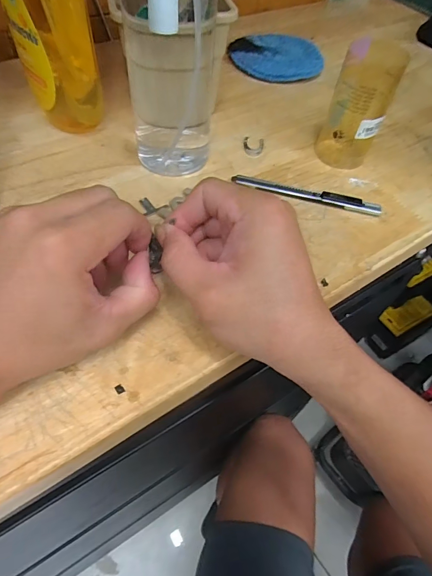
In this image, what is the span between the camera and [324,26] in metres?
0.580

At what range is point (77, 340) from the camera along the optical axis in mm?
192

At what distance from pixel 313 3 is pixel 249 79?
0.359 meters

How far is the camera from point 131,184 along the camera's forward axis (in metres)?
0.330

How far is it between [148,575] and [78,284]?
92.0 cm

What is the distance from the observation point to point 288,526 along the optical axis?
1.458ft

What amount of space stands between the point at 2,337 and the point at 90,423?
0.073 meters

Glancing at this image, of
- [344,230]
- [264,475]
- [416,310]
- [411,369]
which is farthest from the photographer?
[416,310]

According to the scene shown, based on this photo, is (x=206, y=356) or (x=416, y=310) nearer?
(x=206, y=356)

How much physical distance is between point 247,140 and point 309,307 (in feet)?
0.790

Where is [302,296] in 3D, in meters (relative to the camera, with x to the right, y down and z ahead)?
(0.048, 0.005, 0.203)

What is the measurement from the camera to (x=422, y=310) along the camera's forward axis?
112.4 centimetres

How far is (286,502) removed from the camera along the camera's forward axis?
457 mm

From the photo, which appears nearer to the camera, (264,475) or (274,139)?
(274,139)

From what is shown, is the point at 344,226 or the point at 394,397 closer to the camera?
the point at 394,397

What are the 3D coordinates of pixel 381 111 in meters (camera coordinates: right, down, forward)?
(0.148, -0.158, 0.330)

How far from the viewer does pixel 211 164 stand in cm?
35.6

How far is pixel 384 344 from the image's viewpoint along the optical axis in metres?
1.128

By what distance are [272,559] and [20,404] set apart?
368mm

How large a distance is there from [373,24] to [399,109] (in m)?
0.255

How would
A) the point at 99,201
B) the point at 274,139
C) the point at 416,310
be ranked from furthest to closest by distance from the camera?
1. the point at 416,310
2. the point at 274,139
3. the point at 99,201

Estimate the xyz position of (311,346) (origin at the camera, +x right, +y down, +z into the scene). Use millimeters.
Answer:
(52, 32, 200)

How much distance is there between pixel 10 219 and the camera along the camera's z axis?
0.169m
